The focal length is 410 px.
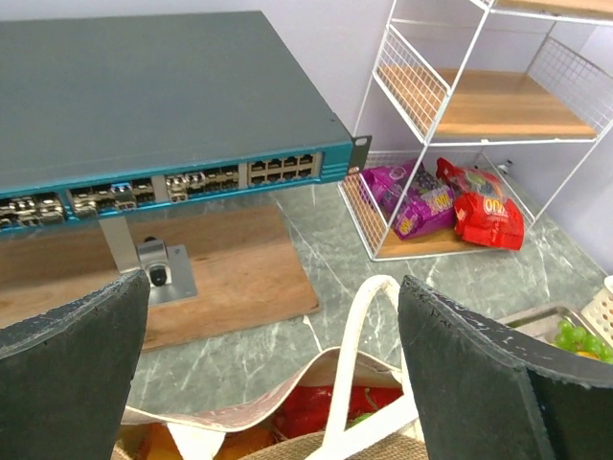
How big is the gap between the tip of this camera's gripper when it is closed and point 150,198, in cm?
21.5

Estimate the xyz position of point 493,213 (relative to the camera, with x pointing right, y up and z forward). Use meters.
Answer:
(0.323, 0.029, 0.726)

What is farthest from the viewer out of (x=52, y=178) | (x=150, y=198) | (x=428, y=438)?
(x=150, y=198)

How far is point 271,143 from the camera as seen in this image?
341 mm

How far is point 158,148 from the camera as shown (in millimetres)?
320

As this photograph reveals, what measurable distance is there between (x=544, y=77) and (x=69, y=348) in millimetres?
974

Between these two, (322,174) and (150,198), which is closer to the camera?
(150,198)

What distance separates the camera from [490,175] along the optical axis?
79.3cm

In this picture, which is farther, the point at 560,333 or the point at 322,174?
the point at 560,333

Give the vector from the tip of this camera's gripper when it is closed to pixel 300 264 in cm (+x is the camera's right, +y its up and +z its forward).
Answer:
(0.1, -3.6, 51.6)

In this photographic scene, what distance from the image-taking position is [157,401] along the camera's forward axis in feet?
1.610

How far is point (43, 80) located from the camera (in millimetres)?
365

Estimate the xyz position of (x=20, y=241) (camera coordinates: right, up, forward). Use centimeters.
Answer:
(-42.6, -1.6, 59.5)

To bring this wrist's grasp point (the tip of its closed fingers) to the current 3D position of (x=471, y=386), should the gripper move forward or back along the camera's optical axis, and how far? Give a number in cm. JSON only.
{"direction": "back", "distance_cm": 6.0}

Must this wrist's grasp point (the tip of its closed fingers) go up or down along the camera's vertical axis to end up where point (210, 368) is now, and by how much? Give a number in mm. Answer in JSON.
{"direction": "down", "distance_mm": 162}

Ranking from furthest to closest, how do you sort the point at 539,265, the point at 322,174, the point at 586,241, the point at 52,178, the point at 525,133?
the point at 586,241, the point at 539,265, the point at 525,133, the point at 322,174, the point at 52,178

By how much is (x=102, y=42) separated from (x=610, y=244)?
948mm

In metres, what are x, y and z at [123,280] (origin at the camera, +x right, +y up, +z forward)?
(-0.057, -0.016, 0.126)

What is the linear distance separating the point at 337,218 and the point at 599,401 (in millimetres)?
718

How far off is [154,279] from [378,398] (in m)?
0.328

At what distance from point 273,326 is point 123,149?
1.166 ft

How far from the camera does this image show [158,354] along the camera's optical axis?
0.531 m

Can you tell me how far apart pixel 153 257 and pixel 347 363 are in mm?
347

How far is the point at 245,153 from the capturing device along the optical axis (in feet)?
1.077

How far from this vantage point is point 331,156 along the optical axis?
1.171 ft

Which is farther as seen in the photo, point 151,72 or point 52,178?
point 151,72

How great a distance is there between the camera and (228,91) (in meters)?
0.388
